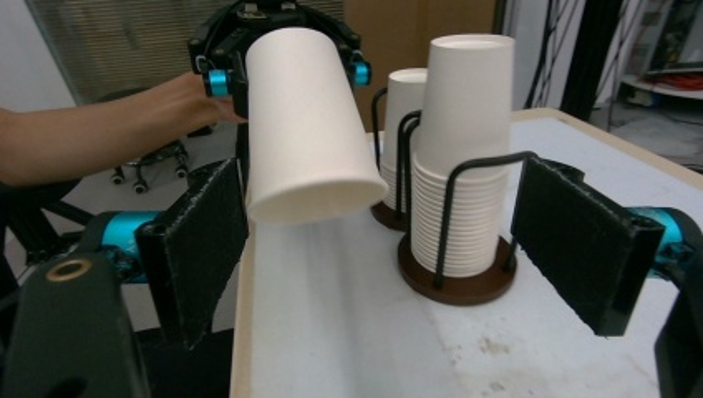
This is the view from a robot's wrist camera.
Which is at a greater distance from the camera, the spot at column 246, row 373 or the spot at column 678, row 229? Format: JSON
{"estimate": "spot at column 246, row 373"}
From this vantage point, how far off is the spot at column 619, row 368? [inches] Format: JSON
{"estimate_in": 9.4}
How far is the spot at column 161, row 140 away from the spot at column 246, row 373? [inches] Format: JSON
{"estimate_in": 10.2}
